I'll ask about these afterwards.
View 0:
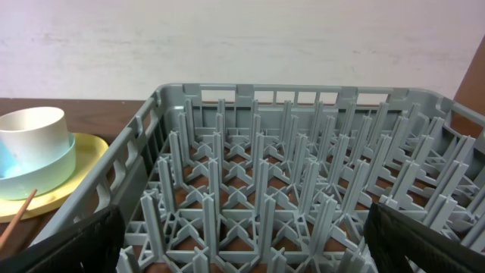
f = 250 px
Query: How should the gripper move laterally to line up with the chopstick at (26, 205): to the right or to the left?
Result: left
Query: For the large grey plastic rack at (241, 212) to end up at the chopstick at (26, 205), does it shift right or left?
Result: left
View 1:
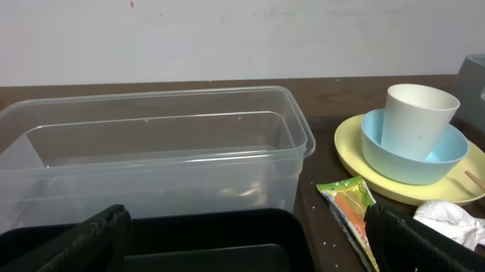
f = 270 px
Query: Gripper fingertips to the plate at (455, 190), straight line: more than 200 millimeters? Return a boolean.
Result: True
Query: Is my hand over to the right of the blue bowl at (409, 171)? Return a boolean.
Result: False
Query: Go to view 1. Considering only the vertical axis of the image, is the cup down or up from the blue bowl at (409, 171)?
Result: up
